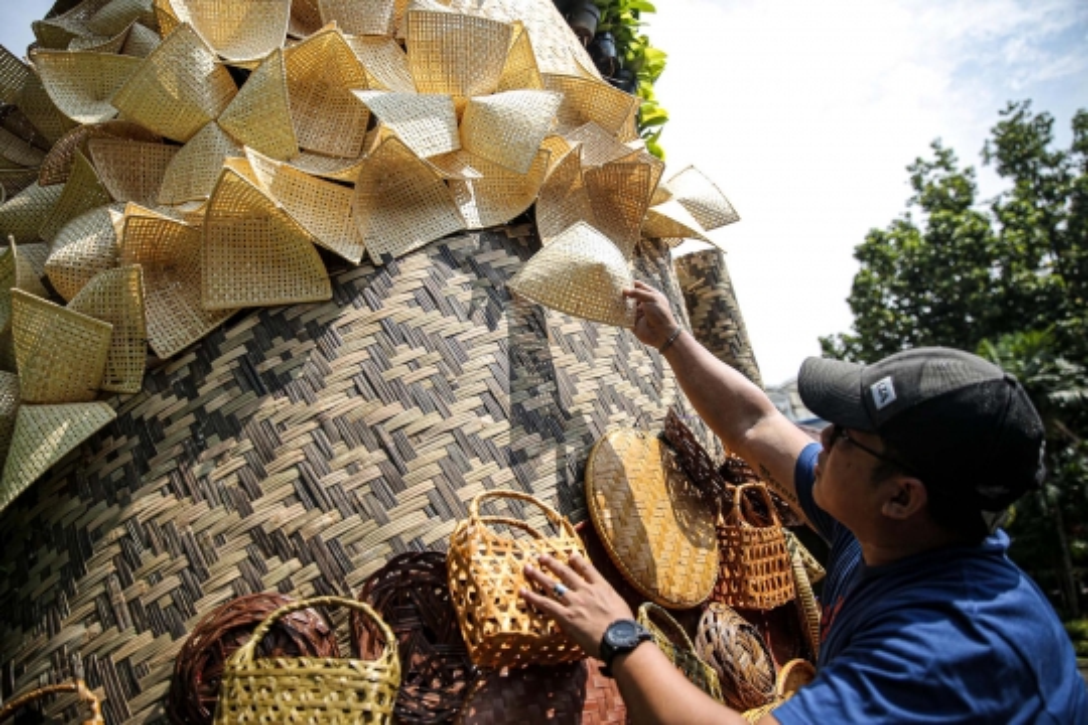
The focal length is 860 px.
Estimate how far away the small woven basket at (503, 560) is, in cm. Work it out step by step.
Endpoints: (513, 489), (513, 668)
Actual size ≈ 24.2 cm
Apparent size = 668 - 489 = 179 px
Depth = focal length * actual size / apparent size = 860 * 24.2 / 179 = 116.3 cm
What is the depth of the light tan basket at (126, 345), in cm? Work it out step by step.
Endpoints: (111, 268), (121, 394)
Actual size ≈ 21.3 cm
Apparent size = sqrt((121 - 111)^2 + (394 - 268)^2) = 126 px
Depth = focal length * actual size / apparent size = 860 * 21.3 / 126 = 145.4 cm
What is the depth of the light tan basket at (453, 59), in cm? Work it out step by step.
Endpoints: (405, 41), (510, 41)
Actual size ≈ 21.3 cm
Apparent size = 510 - 405 = 105 px
Depth = focal length * actual size / apparent size = 860 * 21.3 / 105 = 174.5 cm
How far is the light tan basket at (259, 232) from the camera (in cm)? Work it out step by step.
Endpoints: (229, 168), (229, 309)
Actual size ≈ 24.1 cm
Apparent size = 309 - 168 = 141 px
Depth = focal length * actual size / apparent size = 860 * 24.1 / 141 = 147.0 cm
